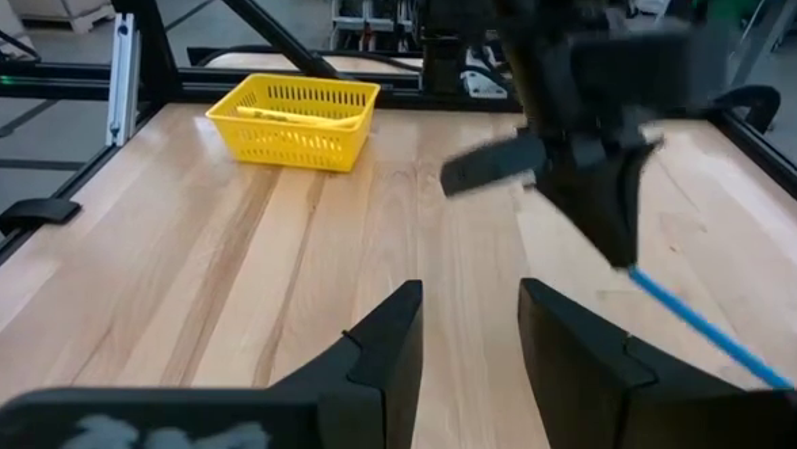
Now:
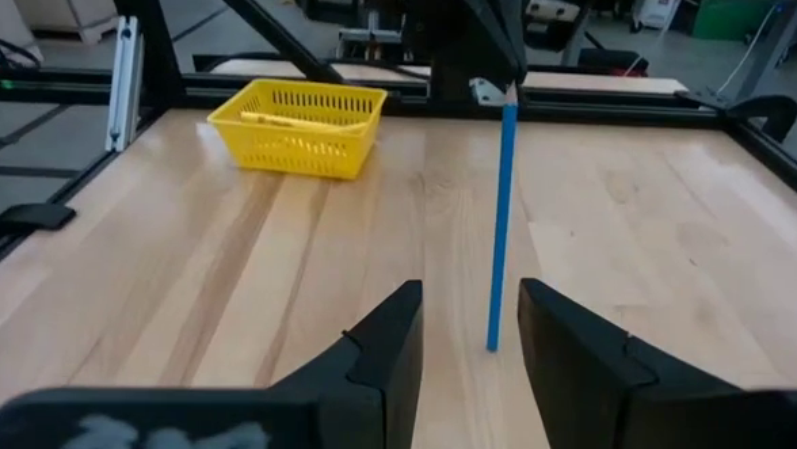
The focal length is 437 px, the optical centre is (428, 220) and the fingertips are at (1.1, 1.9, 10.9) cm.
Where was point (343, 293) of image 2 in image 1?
[339, 283]
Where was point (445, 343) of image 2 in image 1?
[438, 333]
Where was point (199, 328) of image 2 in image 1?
[202, 321]
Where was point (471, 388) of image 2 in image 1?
[463, 377]
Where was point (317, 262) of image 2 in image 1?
[314, 253]
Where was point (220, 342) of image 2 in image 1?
[221, 335]
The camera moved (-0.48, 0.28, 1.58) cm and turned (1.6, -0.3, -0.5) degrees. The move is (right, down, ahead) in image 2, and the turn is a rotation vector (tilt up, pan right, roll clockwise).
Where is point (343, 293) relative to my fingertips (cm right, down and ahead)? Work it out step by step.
In image 1: (339, 283)
Lens distortion: small
Without the rotation = (339, 283) rotated by (-1.6, 0.3, 0.5) degrees = (340, 295)
Shift in x = 340 - 343 = -3 px, too small to triangulate
Depth ~ 32.1 cm
Right of the camera = (x - centre x) * depth / focal length = (343 - 428) * 32.1 / 437 = -6.2 cm
Down from the camera = (y - centre y) * depth / focal length = (293 - 220) * 32.1 / 437 = 5.4 cm
From the fingertips = (right, down, depth) - fingertips = (-6.2, 5.4, 32.1) - (1.1, 1.9, 10.9) = (-7.3, 3.5, 21.2) cm
Between the fingers? no
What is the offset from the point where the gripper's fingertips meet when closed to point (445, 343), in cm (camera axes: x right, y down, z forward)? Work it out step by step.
In image 1: (438, 333)
Lens distortion: small
Without the rotation = (438, 333) rotated by (-1.6, 0.3, 0.5) degrees = (439, 346)
Shift in x = 439 - 445 = -6 px, too small to triangulate
Depth ~ 29.1 cm
Right of the camera = (x - centre x) * depth / focal length = (445 - 428) * 29.1 / 437 = 1.1 cm
Down from the camera = (y - centre y) * depth / focal length = (343 - 220) * 29.1 / 437 = 8.2 cm
From the fingertips = (right, down, depth) - fingertips = (1.1, 8.2, 29.1) - (1.1, 1.9, 10.9) = (0.0, 6.3, 18.2) cm
Between the fingers? no
